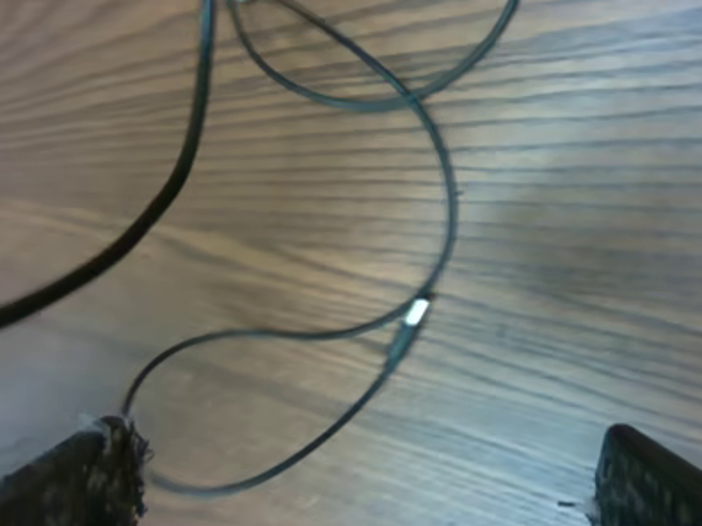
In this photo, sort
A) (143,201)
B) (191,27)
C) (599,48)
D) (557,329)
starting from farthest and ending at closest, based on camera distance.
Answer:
1. (143,201)
2. (191,27)
3. (557,329)
4. (599,48)

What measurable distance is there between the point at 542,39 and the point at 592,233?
0.078 meters

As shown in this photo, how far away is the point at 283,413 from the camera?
0.306 meters

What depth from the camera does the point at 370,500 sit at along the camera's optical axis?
0.292 metres

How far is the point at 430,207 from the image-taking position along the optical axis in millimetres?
250

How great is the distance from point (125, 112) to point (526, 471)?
274mm

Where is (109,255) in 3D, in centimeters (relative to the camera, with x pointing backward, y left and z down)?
(-34.4, 14.1, -0.5)

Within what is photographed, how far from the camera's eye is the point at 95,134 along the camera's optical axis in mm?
332

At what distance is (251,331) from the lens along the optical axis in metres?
0.306

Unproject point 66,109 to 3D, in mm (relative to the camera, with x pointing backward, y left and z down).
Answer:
(-339, 165, -90)

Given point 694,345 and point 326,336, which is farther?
point 326,336

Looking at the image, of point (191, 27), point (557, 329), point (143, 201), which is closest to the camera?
point (557, 329)

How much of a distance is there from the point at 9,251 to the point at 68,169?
0.269 feet

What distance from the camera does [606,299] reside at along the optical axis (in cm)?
22.4

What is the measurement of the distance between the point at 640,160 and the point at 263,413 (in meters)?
0.220

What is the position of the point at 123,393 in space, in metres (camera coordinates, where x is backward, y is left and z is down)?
(-0.359, 0.138, 0.079)

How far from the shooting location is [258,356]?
0.307 metres

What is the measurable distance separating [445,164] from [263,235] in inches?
3.96

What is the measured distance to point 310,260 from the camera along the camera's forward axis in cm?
28.2

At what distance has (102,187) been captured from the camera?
336mm

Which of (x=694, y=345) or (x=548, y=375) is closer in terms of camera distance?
(x=694, y=345)

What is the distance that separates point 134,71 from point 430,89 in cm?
16.9

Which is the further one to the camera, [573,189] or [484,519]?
[484,519]
